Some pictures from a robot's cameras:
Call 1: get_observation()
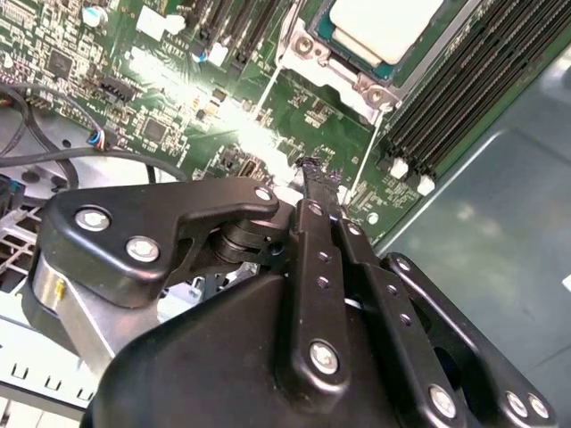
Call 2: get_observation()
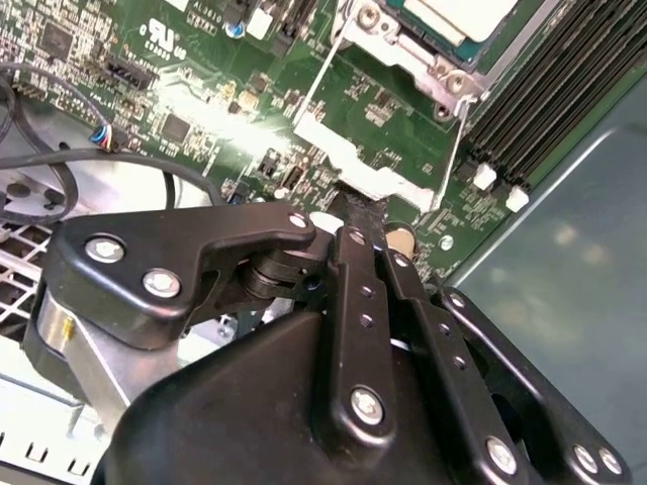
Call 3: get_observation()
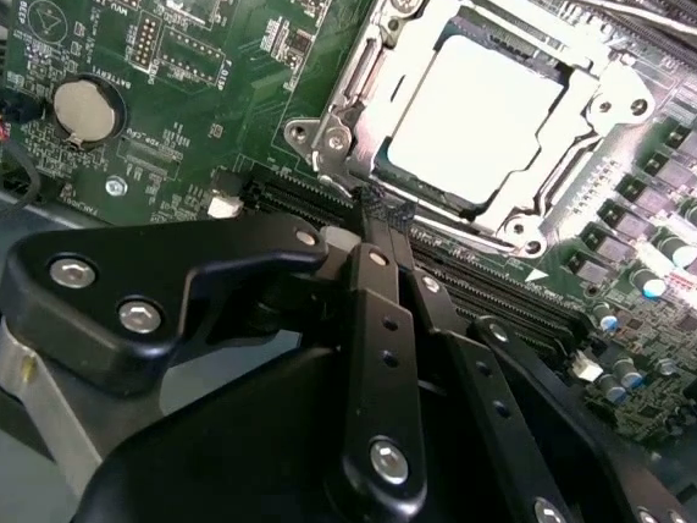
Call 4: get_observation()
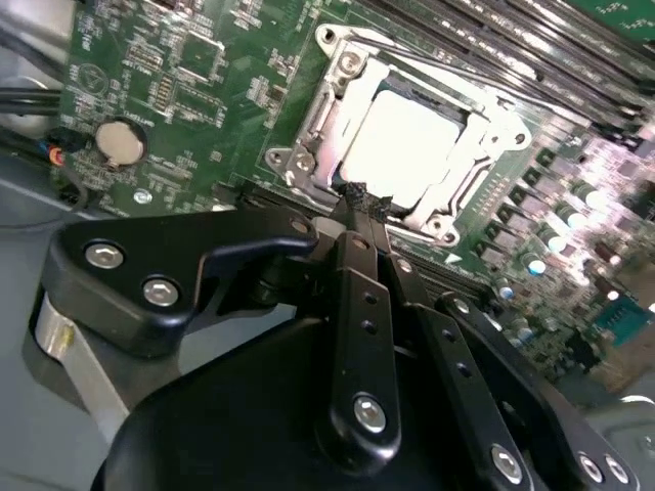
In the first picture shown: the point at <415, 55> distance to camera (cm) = 18.2
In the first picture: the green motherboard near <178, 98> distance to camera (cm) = 19.9
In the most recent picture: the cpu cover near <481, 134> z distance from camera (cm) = 17.2
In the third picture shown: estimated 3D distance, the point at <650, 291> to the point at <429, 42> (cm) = 11.9
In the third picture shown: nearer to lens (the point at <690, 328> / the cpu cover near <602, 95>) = cpu cover near <602, 95>
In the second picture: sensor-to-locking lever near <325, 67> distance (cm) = 16.7
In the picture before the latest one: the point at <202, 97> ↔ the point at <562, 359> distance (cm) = 16.3
